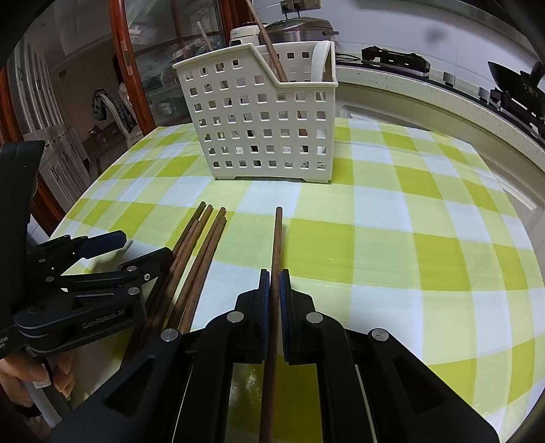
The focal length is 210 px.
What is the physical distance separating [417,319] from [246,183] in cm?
21.5

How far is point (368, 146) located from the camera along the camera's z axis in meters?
0.272

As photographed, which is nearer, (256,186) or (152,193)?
(256,186)

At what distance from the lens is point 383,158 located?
24.7cm

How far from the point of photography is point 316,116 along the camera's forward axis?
16.4 centimetres

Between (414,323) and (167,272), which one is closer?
(414,323)

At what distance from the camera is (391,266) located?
0.473ft

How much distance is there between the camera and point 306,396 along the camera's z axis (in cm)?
9.4

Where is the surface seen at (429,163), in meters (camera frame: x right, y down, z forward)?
(0.223, -0.089, 0.233)

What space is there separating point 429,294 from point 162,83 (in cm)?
268.7

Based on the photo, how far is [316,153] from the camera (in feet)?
0.635

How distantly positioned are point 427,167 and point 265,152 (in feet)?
0.727

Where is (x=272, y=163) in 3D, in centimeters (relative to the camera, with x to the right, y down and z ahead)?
(-0.2, -6.6, 21.6)

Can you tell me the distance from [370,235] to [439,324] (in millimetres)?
96

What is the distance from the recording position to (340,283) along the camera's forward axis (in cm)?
14.3

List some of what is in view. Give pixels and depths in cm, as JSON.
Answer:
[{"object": "white perforated basket", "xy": [262, 119], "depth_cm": 17.9}, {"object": "single chopstick", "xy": [277, 239], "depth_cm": 16.2}]

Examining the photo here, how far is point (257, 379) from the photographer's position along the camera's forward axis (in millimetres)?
104

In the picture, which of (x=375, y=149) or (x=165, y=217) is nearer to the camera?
(x=165, y=217)
